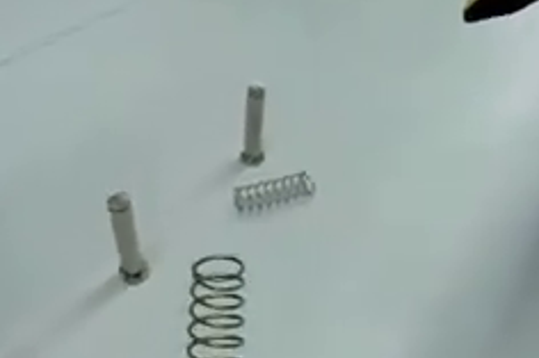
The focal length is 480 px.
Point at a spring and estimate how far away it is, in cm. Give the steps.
Position in the image: (270, 192)
Opposite edges: (234, 202), (314, 183)
Apparent size = sqrt((314 - 234)^2 + (202 - 183)^2) = 82 px
Actual size: about 5.5 cm
Distance from the camera = focal length * actual size / apparent size = 480 * 5.5 / 82 = 32.2 cm
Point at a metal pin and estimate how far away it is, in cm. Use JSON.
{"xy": [124, 226], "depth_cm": 23.4}
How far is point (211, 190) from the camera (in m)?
0.32
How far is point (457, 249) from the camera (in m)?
0.27
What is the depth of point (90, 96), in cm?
40.7
